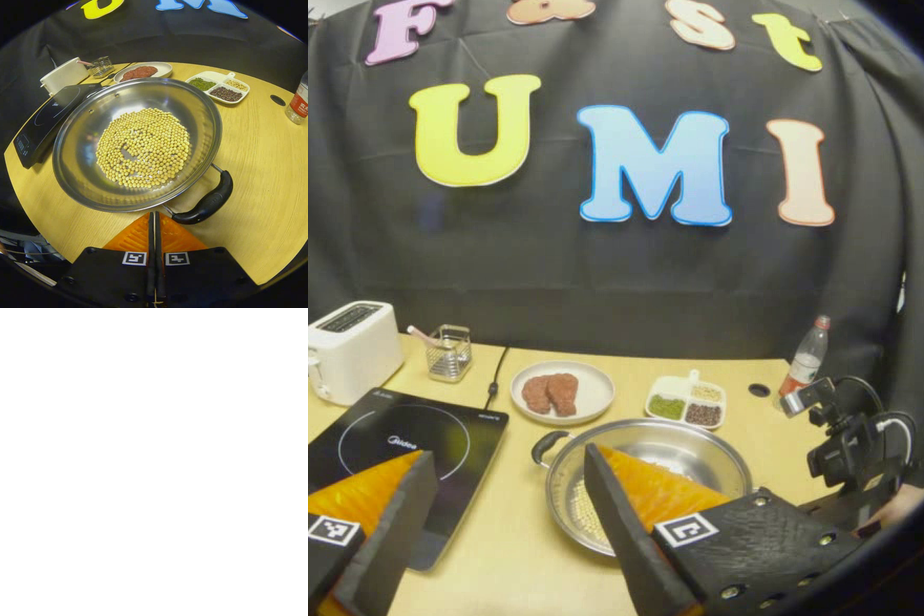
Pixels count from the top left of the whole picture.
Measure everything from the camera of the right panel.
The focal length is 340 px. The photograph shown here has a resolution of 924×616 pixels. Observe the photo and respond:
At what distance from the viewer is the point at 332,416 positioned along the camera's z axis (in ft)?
1.45

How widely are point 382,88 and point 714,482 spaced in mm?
1225

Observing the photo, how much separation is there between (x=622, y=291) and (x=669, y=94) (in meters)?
0.56

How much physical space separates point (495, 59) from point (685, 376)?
0.99m

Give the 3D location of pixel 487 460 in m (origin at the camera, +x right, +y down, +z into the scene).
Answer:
(-0.165, 0.252, 0.411)

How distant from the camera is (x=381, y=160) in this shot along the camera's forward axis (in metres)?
0.64

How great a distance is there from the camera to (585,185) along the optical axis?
28.22 inches

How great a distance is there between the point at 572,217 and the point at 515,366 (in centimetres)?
42.1

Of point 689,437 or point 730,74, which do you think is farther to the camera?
point 730,74

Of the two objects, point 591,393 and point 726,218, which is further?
point 726,218

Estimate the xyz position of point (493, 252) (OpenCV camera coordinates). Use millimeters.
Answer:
(-292, -155, 766)

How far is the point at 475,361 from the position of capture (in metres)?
0.75

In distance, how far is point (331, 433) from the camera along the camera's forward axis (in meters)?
0.35

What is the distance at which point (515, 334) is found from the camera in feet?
2.82

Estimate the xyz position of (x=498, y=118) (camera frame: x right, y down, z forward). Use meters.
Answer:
(-0.239, -0.504, 0.630)

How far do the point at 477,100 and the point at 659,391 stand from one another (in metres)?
0.86

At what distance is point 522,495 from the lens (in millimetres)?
408

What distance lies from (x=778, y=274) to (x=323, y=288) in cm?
135.2

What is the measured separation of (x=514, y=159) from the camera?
2.200 ft

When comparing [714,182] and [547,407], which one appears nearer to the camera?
[547,407]

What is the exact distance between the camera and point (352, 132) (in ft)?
1.93

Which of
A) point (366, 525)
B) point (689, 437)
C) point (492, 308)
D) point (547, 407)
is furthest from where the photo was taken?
point (492, 308)

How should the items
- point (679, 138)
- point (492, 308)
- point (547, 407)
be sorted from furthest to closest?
point (492, 308) > point (679, 138) > point (547, 407)
